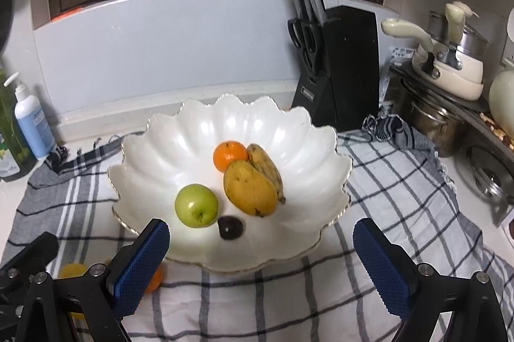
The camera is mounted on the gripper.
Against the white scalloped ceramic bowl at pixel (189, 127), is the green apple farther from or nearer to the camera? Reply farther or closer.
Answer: closer
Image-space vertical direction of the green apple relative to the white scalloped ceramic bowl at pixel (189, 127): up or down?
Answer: down
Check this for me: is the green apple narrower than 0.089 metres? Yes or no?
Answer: yes
